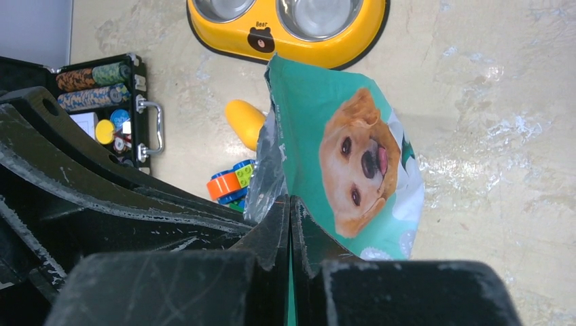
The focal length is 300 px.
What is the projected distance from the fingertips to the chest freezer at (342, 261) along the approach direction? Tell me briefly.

This image doesn't seem to have a chest freezer in it.

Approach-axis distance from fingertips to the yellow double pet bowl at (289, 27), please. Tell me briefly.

41.0 centimetres in the pointing direction.

